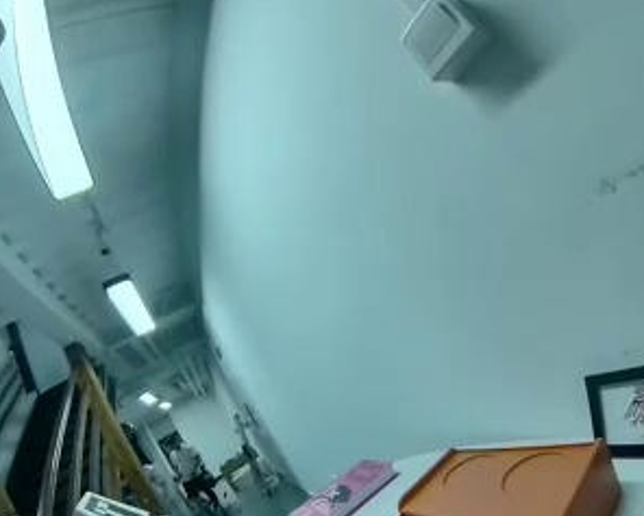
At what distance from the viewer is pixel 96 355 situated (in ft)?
10.961

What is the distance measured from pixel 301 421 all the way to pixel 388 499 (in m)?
1.344

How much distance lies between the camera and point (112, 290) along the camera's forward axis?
2.305m

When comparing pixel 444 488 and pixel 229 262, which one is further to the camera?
pixel 229 262

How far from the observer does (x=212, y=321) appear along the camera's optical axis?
10.668 ft

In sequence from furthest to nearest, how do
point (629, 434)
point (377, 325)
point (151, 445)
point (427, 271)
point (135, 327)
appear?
point (151, 445), point (135, 327), point (377, 325), point (427, 271), point (629, 434)

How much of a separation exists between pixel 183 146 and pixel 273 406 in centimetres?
178.3

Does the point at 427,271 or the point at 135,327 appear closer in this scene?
the point at 427,271

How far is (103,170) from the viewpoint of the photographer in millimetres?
1860

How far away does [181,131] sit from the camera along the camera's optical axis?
5.742ft

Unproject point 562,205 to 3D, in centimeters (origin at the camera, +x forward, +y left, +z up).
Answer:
(35.0, -28.2, 8.0)

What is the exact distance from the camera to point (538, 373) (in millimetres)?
415

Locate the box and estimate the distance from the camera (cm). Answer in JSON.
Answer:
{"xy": [516, 493], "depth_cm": 25.1}

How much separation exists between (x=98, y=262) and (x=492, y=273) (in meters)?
2.887

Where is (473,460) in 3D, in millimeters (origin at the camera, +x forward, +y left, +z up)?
(367, -212, -273)

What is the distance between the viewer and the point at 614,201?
0.294 m

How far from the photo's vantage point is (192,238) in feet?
8.194

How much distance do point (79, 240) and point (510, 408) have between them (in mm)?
2686
